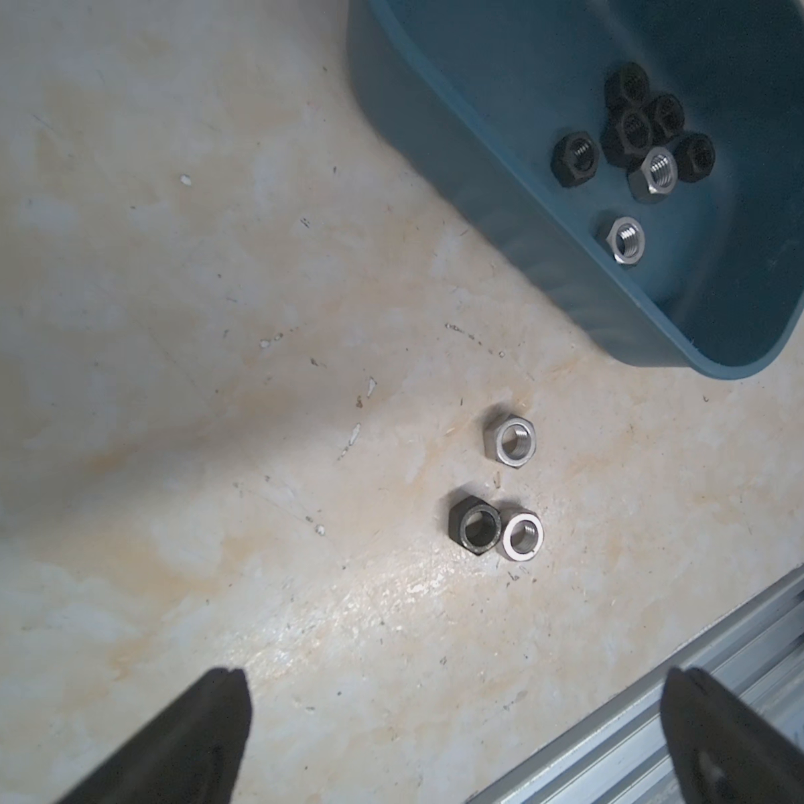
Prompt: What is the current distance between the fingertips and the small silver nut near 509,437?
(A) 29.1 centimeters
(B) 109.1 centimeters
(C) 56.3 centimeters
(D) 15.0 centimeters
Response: (D)

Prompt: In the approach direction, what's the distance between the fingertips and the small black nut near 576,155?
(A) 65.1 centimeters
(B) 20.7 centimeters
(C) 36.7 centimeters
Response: (B)

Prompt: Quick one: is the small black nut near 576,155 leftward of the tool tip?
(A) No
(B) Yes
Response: (A)

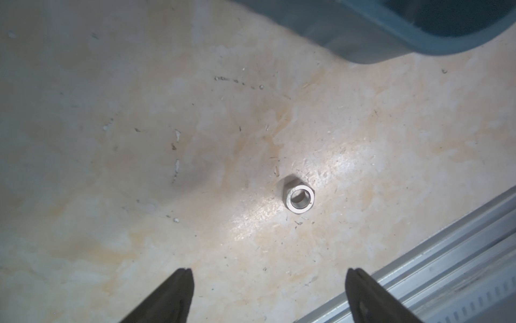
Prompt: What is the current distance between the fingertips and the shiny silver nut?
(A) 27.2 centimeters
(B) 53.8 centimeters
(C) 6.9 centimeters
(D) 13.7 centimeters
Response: (C)

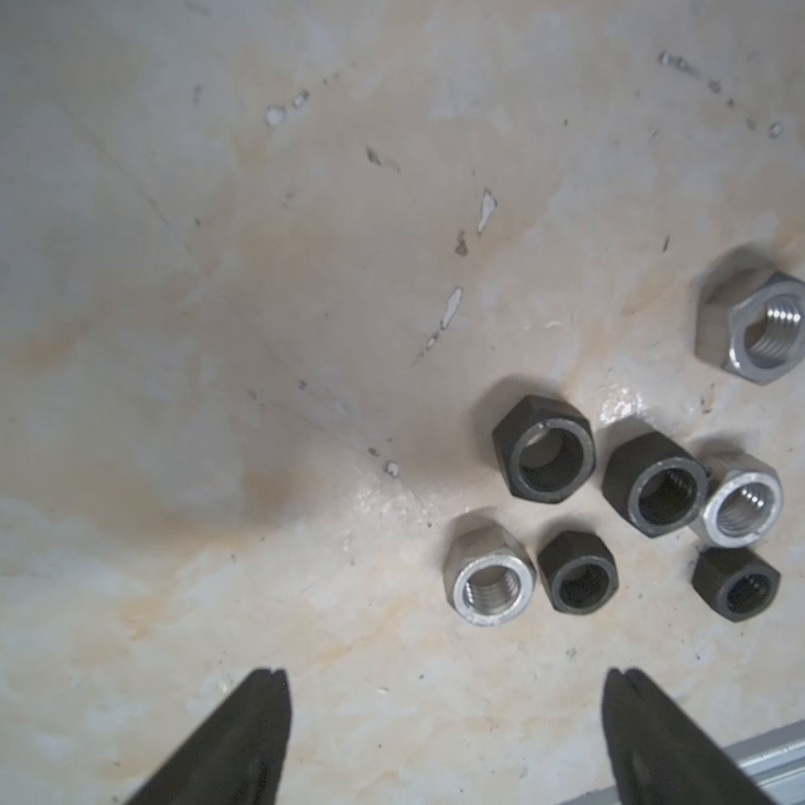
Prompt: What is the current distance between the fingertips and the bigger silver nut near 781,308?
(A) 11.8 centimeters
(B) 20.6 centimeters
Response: (A)

